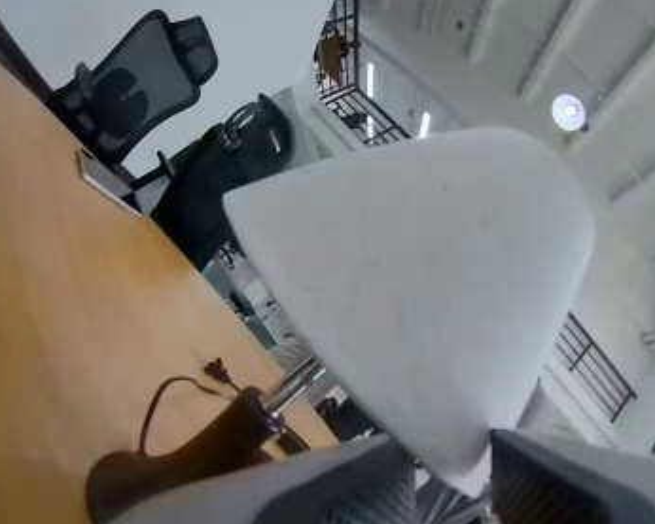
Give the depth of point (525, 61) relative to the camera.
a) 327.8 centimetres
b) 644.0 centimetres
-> a
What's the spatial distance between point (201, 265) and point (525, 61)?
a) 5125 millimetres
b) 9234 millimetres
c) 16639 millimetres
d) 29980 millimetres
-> a
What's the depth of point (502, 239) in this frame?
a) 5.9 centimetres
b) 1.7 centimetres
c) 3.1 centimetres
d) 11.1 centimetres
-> d
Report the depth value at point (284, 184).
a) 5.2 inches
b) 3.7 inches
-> a
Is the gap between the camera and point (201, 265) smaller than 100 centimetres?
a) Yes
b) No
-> a
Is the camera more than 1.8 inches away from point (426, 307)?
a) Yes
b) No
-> a
